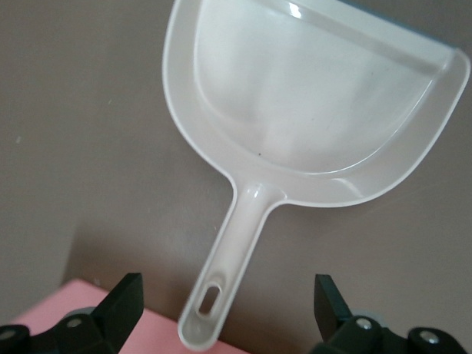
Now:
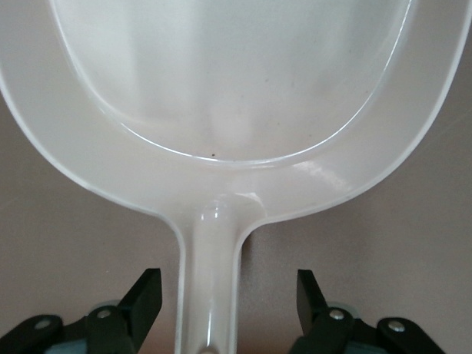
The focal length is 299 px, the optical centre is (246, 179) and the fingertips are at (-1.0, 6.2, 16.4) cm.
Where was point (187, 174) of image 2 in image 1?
[242, 161]
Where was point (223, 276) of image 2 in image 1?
[249, 229]
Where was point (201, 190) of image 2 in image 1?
[249, 174]
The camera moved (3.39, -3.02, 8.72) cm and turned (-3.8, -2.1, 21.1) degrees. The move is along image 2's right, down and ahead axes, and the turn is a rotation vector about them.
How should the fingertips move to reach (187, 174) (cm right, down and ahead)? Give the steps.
In image 1: (242, 161)
Lens distortion: small
Corrected for the turn = (242, 161) rotated by (3.8, 2.1, -21.1) degrees = (243, 142)
Disparity in x = 243 - 187 = 56 px
Pixels from centre = 243 - 246 = -3 px
Depth = (focal length * move right - pixels from centre * move ahead) / disparity = (299 * 3.39 - (-3) * 8.72) / 56 = (1013.61 - (-26.16)) / 56 = 1039.77 / 56 = 18.6 cm
Right of the camera = (x - centre x) * depth / focal length = (187 - 246) * 18.6 / 299 = -3.7 cm
Down from the camera = (y - centre y) * depth / focal length = (174 - 179) * 18.6 / 299 = -0.3 cm
Offset = (right, down, depth) - fingertips = (-3.7, -0.3, 18.6) - (-1.0, 6.2, 16.4) = (-2.7, -6.5, 2.2) cm
Would the fingertips close on that exact spot? no
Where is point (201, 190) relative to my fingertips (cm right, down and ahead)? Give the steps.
In image 1: (249, 174)
Lens distortion: small
Corrected for the turn = (249, 174) rotated by (3.8, 2.1, -21.1) degrees = (254, 152)
Disparity in x = 254 - 201 = 53 px
Pixels from centre = 254 - 246 = 8 px
Depth = (focal length * move right - pixels from centre * move ahead) / disparity = (299 * 3.39 - 8 * 8.72) / 53 = (1013.61 - 69.76) / 53 = 943.85 / 53 = 17.8 cm
Right of the camera = (x - centre x) * depth / focal length = (201 - 246) * 17.8 / 299 = -2.7 cm
Down from the camera = (y - centre y) * depth / focal length = (190 - 179) * 17.8 / 299 = 0.7 cm
Offset = (right, down, depth) - fingertips = (-2.7, 0.7, 17.8) - (-1.0, 6.2, 16.4) = (-1.7, -5.5, 1.4) cm
Would the fingertips close on that exact spot? no
